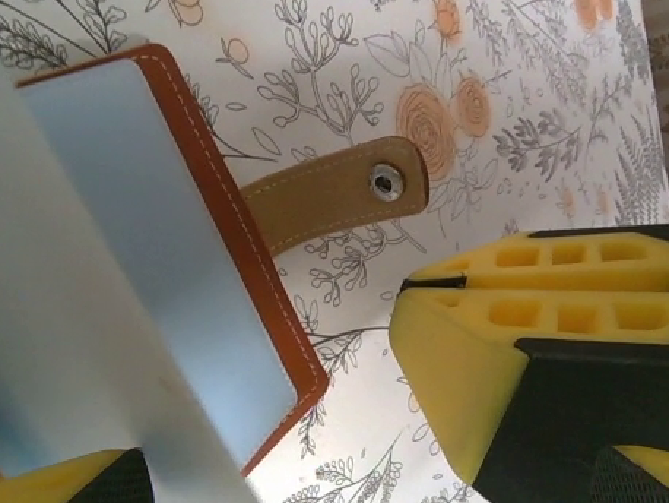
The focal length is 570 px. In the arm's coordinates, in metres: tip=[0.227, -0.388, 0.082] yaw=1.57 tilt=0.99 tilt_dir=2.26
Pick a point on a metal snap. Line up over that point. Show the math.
Metal snap: pixel (390, 179)
Going straight down, the gripper lands at: (165, 433)
Offset right in the picture ≈ 0.033 m
Offset up in the picture ≈ 0.061 m
Picture right, in the arm's axes = (cos(yaw), sin(yaw)) = (cos(1.57), sin(1.57)) = (0.001, 1.000)
Picture up, in the arm's axes = (-sin(yaw), cos(yaw)) = (-1.000, 0.001)
Move = offset right · picture right + offset up · picture up = 0.033 · (0.001, 1.000) + 0.061 · (-1.000, 0.001) = (-0.061, 0.033) m
Goal = tip + move = (0.227, -0.388) + (-0.061, 0.033) = (0.166, -0.355) m
Length of the move = √((-0.061)² + 0.033²) = 0.069 m
Lined up to begin with (within 0.02 m)? 0.069 ≥ 0.02, so no
